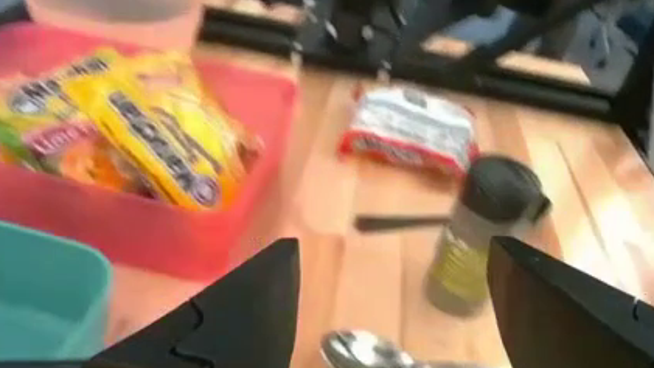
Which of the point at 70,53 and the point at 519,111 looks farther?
the point at 519,111

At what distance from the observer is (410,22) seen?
0.214 metres

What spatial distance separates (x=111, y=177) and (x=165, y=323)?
304mm

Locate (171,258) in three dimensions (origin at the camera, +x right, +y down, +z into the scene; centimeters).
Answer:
(-9.5, 4.6, 31.6)

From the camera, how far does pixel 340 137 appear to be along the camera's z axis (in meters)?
0.495

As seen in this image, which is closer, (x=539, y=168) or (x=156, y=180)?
(x=156, y=180)

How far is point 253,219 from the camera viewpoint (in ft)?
1.266

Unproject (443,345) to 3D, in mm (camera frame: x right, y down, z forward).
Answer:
(74, 102, 316)

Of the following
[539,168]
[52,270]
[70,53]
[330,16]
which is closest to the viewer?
[52,270]

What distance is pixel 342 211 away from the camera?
406 millimetres

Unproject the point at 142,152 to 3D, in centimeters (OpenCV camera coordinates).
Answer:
(-11.8, -2.0, 33.0)

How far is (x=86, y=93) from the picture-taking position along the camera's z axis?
0.328m

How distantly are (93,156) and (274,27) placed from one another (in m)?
0.367

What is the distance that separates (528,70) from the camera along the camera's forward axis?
0.646 metres

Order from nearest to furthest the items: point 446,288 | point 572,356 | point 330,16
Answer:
point 572,356 < point 446,288 < point 330,16

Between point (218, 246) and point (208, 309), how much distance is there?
9.51 inches

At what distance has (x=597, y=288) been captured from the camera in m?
0.078

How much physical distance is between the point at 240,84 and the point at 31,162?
0.168 metres

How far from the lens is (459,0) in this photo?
0.738 feet

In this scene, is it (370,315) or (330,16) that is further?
(330,16)

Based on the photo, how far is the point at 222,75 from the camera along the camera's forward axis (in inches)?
16.88

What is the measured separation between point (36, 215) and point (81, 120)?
2.94 inches

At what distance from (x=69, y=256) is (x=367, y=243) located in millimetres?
201
